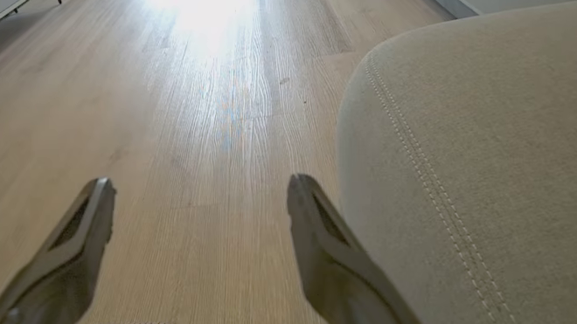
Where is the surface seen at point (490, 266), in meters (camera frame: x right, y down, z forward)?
(0.110, 0.058, 0.277)

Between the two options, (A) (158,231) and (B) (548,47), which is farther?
(A) (158,231)

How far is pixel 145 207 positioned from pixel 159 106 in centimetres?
40.0

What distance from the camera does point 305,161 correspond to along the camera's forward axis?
0.894 meters

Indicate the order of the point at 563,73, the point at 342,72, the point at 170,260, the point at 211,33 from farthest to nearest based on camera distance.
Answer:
the point at 211,33, the point at 342,72, the point at 170,260, the point at 563,73

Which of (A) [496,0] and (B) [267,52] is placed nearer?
(A) [496,0]

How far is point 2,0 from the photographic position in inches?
65.06

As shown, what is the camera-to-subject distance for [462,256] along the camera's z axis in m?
0.295

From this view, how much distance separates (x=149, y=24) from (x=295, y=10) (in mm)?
617

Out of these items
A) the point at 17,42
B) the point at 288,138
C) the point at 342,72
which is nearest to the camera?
the point at 288,138

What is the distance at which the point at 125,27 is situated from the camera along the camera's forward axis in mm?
1735

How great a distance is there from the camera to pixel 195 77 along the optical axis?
125.9 cm

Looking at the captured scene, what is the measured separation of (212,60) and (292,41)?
25.5 cm

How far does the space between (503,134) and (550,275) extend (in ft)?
0.375

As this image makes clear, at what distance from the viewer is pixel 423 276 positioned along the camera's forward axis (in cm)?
33.1

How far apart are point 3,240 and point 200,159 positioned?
437 mm

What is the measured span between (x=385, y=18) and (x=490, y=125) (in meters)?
1.141

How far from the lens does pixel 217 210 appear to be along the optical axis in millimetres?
810

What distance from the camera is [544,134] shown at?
329 mm

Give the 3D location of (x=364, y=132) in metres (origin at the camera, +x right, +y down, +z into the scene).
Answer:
(0.076, -0.031, 0.469)

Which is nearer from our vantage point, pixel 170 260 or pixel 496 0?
pixel 170 260

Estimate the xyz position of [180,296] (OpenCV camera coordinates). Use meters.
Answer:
(-0.165, 0.207, 0.668)

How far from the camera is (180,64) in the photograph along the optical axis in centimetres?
134.8
